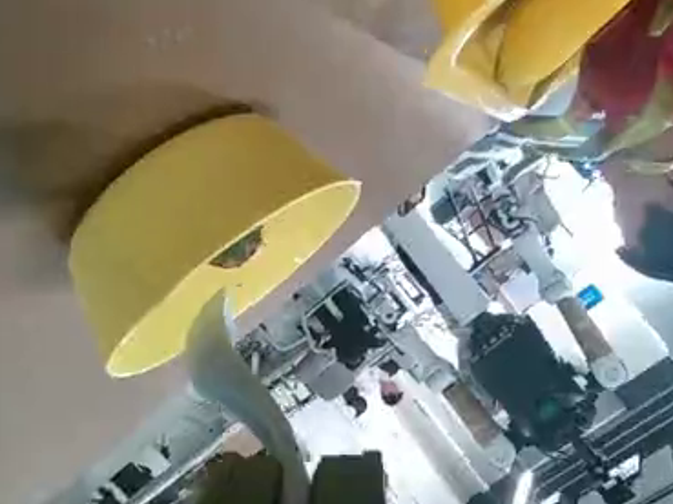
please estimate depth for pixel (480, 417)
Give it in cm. 224.7 cm.
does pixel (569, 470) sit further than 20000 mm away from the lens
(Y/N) N
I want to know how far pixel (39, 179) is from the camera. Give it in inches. Its depth is about 8.4 in.
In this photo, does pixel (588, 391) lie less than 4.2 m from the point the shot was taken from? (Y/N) Y
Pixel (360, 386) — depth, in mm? Estimated at 7121 mm.
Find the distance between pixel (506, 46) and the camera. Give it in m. It's about 0.350 m away.
